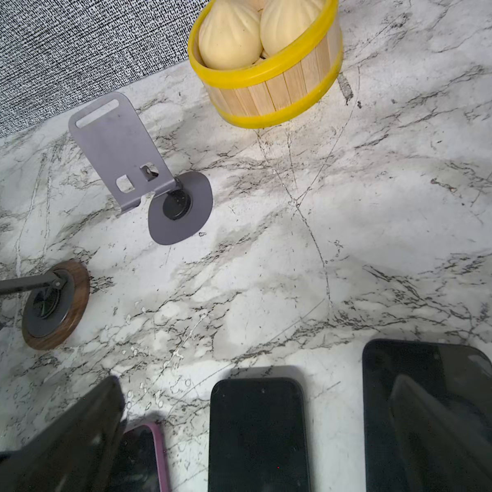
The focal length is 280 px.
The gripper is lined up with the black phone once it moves 0.004 meters left and 0.112 meters down.
